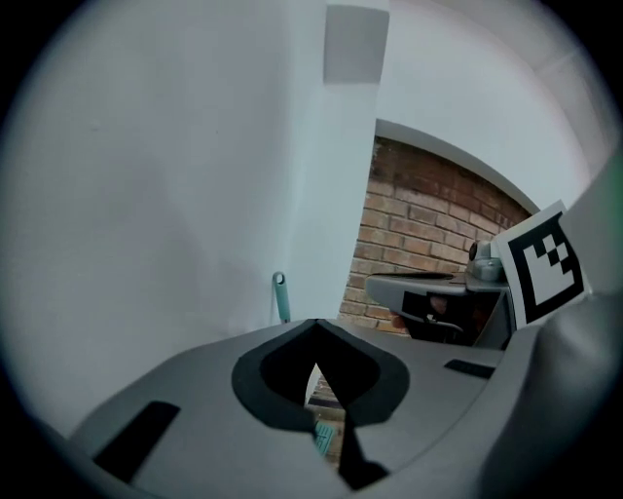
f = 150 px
Prompt: How far is point 379,349 to point 381,218 in millimetres? Digits only.
Response: 497

Prompt: From where the camera is, is point 359,312 the more distant one compared to point 379,349? Return a boolean.
Response: True

Prompt: Give the depth of point 196,143 relative to the camera. (in millimetres) Digits only.
Response: 77

Prompt: What's the depth to point 295,127 in millimetres? Digits only.
Response: 222

Prompt: Between point 381,218 and point 207,184, what's closest to the camera?
Response: point 207,184

Prompt: For this image, determine the depth of point 387,235. (in millimetres) Digits only.
Response: 489

